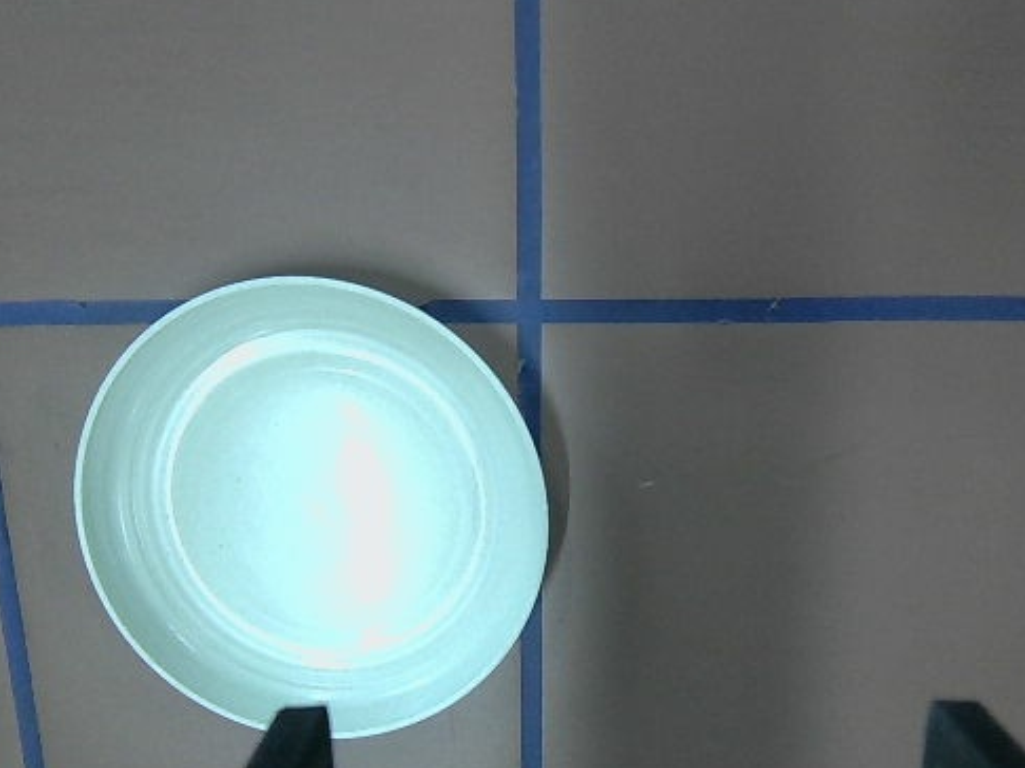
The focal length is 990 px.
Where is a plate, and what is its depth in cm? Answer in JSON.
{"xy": [311, 503], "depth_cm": 42.4}
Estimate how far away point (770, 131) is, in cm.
38.4
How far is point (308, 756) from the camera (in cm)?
13.0
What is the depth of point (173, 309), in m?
0.411
